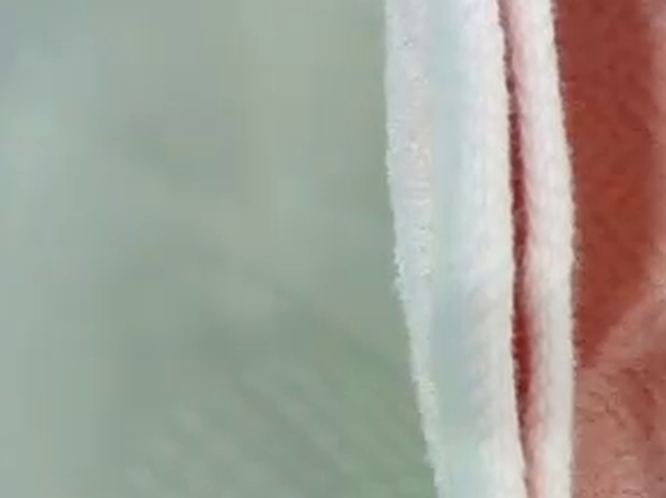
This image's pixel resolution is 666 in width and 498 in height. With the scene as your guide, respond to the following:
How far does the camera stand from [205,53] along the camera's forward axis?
480 mm

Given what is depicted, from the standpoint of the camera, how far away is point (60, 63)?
0.48 meters

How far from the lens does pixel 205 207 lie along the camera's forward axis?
48.4cm

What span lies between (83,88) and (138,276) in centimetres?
11.6

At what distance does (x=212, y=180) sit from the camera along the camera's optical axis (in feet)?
1.58

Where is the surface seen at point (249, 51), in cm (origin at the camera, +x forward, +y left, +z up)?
(48.2, 5.1, 11.6)

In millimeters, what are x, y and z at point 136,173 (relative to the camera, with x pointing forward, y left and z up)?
(481, 116, 46)

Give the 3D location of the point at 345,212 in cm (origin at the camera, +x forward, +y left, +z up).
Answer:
(48.8, -0.7, 2.2)

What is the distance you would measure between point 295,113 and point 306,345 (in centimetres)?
13.6

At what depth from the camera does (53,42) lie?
47.5 centimetres

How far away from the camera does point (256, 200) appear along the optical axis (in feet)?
1.59

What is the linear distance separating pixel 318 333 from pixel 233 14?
0.20 m

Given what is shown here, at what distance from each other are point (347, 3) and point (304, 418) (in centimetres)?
24.8

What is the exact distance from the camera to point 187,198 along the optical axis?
0.48 metres

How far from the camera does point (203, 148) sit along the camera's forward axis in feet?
1.58

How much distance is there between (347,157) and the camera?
487 mm

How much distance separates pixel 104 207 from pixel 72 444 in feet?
0.47
